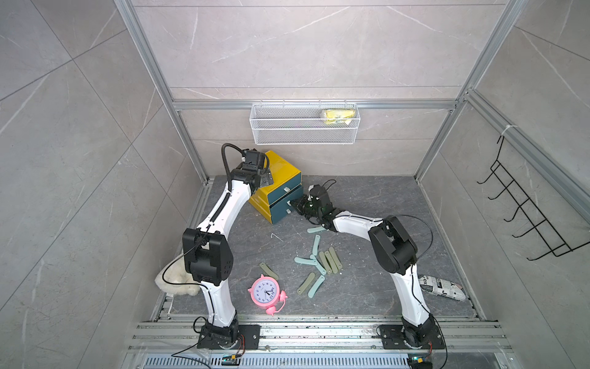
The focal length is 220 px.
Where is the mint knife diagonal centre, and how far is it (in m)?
(320, 269), 0.897 m
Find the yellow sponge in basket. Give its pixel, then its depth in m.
(332, 116), 0.865 m
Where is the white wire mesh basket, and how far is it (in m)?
(320, 123), 0.912 m
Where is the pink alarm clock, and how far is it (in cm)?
(265, 291), 82.2 cm
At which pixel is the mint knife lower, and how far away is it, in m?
(312, 292), 0.844 m
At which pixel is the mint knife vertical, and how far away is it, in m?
(315, 246), 0.963 m
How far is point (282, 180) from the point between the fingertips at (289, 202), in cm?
12.0
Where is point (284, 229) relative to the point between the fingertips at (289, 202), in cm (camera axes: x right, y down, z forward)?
-2.9, 12.3, 4.1
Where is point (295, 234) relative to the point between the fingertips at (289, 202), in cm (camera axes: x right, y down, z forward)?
2.4, 14.6, 2.5
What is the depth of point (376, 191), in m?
1.174
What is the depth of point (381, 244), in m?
0.568
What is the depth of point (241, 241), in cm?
98.7
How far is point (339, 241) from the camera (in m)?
0.983
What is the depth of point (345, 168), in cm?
123.2
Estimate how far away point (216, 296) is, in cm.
56.5
